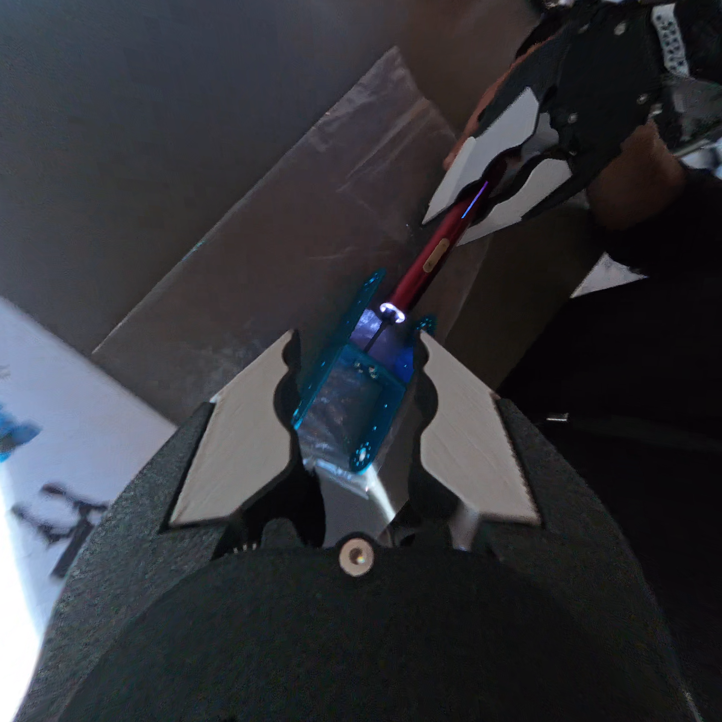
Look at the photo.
how about point (39, 364), is it farther than 10 cm from the camera
Answer:
Yes.
Say whether point (414, 477) sits closer to the lens than point (515, 159) does.
Answer:
Yes.
Find the depth of point (278, 281). Roughly is fine.
Answer:
19 cm.
